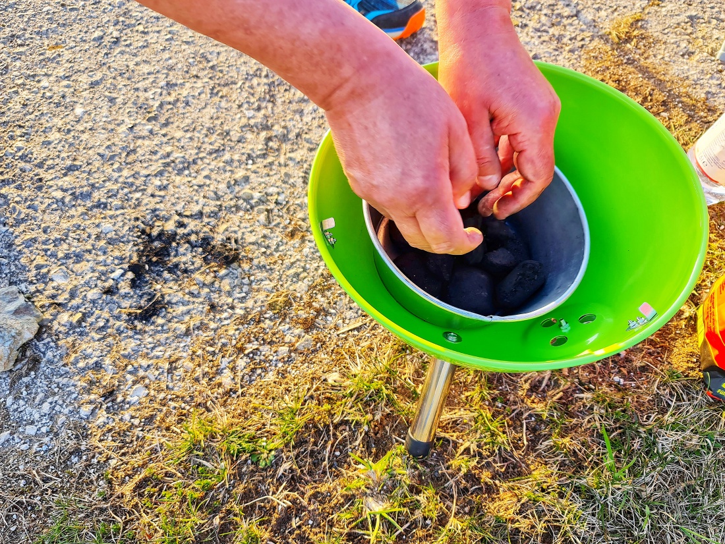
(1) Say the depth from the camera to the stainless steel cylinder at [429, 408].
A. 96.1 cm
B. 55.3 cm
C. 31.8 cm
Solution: B.
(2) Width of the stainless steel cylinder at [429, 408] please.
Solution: 2.2 cm
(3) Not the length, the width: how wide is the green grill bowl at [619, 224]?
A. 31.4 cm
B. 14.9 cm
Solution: A.
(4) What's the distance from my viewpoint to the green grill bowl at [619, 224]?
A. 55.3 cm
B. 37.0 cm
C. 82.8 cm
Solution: A.
